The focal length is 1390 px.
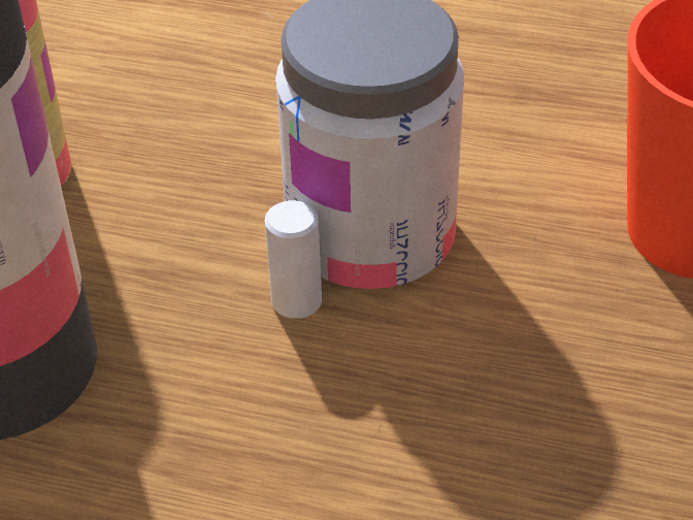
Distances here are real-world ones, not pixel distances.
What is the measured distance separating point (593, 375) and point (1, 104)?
244mm

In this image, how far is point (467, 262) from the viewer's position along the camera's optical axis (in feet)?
1.871

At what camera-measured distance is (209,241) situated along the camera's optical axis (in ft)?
1.907

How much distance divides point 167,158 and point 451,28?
0.167 m

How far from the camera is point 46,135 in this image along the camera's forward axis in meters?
0.458

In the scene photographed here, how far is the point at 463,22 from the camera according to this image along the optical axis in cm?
68.3

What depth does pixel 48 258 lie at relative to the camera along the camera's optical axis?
0.473m

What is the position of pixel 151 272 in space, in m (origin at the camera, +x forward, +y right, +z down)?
(0.569, -0.080, 0.005)

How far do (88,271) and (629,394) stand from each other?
8.78 inches

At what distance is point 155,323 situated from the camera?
1.805 ft

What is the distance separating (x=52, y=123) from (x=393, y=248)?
0.510 ft

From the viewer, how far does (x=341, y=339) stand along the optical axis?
0.543 metres

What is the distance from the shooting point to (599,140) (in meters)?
0.621

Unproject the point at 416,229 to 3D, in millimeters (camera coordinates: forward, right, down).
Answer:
(535, 27, -12)
